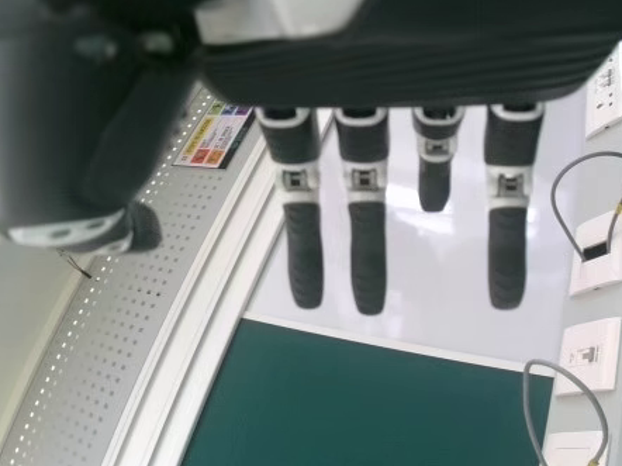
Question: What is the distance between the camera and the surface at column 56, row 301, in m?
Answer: It's about 1.112 meters away.

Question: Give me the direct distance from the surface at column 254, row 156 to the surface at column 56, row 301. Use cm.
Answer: approx 54.0 centimeters

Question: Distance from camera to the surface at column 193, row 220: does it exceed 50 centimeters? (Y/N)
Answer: Y.

